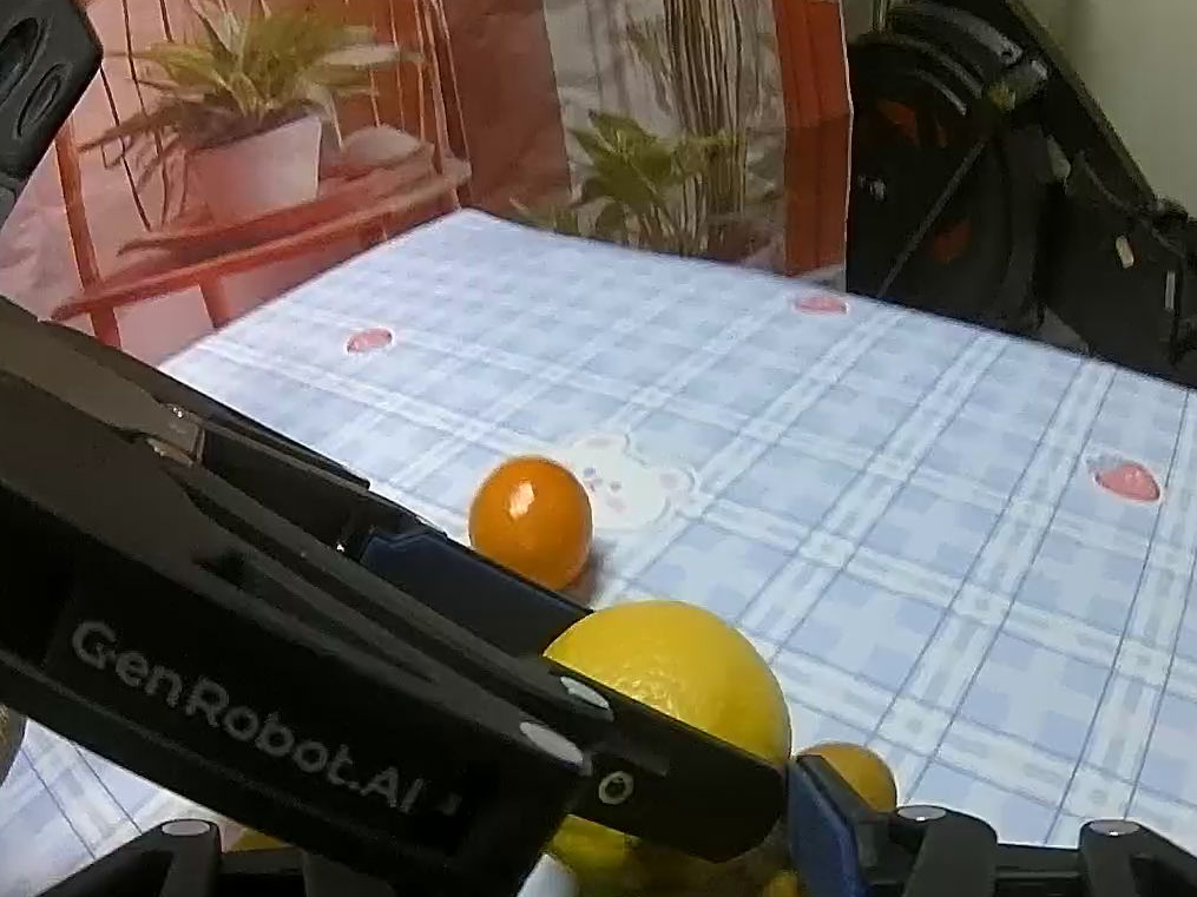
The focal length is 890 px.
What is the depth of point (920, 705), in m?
0.213
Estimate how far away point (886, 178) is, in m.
1.110
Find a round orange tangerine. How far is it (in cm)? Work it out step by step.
Pixel: (530, 521)
Opposite edges: (480, 488), (589, 546)
Size in pixels = sqrt((589 - 480)^2 + (546 - 488)^2) = 123 px
True size: about 3.6 cm
Distance from the camera = focal length * true size / size in pixels = 890 * 3.6 / 123 = 26.0 cm
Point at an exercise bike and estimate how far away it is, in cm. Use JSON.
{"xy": [994, 202], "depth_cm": 97.7}
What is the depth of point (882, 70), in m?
1.014
